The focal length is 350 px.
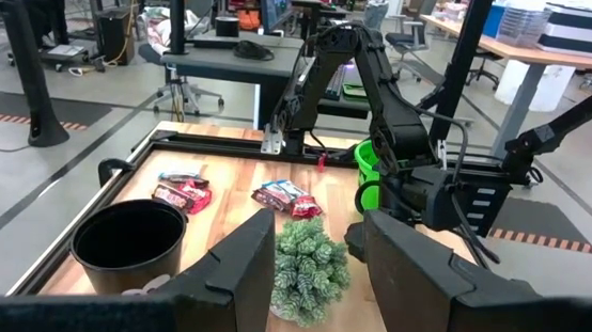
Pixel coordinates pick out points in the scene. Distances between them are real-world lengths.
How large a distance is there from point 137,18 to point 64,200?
3209 millimetres

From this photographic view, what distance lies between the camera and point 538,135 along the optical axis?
0.85 metres

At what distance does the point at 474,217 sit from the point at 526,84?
6.390 ft

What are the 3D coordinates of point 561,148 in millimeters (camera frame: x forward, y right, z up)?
(3484, 2659, 171)

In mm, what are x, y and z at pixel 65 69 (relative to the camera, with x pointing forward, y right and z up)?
(3844, -2623, 1093)

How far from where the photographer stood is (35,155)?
233.9 centimetres

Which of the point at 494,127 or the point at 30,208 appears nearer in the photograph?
the point at 30,208

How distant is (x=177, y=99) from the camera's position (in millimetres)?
3201

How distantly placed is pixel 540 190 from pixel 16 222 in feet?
11.56

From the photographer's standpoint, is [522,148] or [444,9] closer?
[522,148]

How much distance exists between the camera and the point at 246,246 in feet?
0.26

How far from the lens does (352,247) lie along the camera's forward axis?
1.696 ft

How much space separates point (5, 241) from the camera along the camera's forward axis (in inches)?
65.32

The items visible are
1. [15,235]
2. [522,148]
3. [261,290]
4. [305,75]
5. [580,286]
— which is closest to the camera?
[261,290]

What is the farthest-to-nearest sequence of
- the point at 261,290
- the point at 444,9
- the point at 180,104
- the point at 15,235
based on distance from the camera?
the point at 444,9
the point at 180,104
the point at 15,235
the point at 261,290

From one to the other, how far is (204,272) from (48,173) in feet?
8.64

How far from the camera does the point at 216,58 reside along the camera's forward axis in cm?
119.2

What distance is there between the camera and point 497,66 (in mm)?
5194

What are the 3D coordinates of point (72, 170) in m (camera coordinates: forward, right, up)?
(2.237, -1.477, -0.029)

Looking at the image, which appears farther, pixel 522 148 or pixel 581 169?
pixel 581 169

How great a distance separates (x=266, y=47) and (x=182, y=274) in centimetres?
139.9

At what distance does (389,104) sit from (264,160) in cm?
45.9

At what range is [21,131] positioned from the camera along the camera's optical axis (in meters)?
2.58
